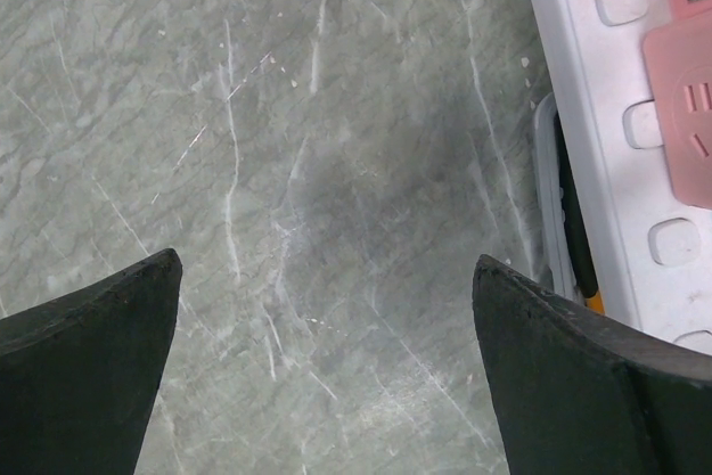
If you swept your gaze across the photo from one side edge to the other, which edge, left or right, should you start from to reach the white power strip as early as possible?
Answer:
right
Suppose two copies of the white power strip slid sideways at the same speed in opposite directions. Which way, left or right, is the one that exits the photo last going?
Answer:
left
